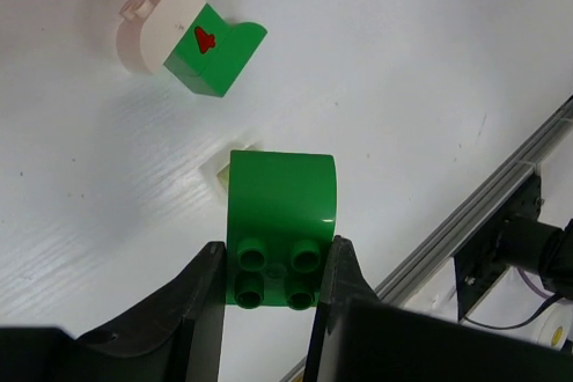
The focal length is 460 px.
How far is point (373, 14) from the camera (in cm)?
34.8
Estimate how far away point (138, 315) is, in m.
0.089
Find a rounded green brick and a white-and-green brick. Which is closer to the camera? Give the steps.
Rounded green brick: at (283, 200), depth ≈ 13.3 cm
White-and-green brick: at (192, 38), depth ≈ 23.2 cm
Comparison: 13.3 < 23.2
Closer: rounded green brick
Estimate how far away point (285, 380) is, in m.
0.401
